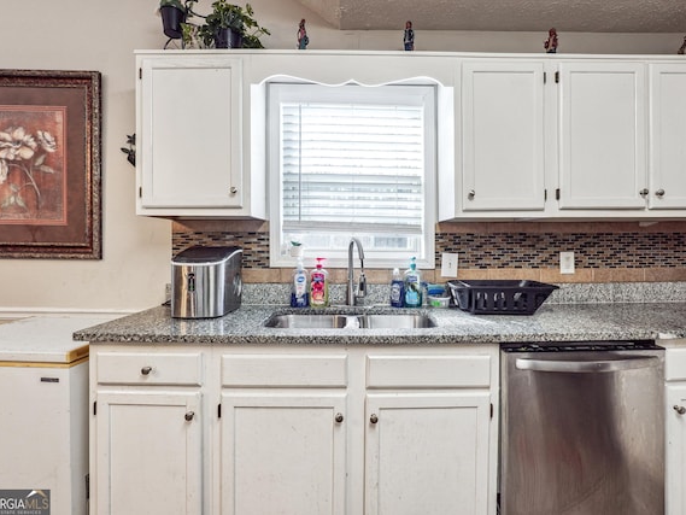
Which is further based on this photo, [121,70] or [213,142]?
[121,70]

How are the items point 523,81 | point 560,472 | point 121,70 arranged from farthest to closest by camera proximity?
point 121,70, point 523,81, point 560,472

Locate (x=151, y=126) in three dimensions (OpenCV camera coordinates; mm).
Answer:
(-835, -574, 1892)

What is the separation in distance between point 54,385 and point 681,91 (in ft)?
9.30

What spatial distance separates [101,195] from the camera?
2268 millimetres

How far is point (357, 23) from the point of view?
216cm

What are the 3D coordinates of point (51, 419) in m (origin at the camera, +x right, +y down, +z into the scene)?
(-1.03, 0.57, 1.55)

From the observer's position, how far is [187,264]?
1745 mm

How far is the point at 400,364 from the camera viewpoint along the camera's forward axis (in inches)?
58.9

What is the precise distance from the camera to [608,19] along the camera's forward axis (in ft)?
6.79

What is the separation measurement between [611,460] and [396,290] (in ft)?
3.51

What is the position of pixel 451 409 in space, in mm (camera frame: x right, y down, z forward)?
(385, 537, 1489)

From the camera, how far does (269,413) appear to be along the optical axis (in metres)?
1.50

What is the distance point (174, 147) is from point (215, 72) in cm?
37

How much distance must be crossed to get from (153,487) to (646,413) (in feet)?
5.76

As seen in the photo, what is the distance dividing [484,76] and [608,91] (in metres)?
0.56

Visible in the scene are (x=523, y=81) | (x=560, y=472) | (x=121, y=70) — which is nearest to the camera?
(x=560, y=472)

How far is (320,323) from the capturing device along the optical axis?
80.4 inches

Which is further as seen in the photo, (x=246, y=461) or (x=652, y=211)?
(x=652, y=211)

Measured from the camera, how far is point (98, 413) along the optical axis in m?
1.53

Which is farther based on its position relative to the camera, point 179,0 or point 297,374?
point 179,0

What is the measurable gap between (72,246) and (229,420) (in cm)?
141

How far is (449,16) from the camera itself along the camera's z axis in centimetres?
207
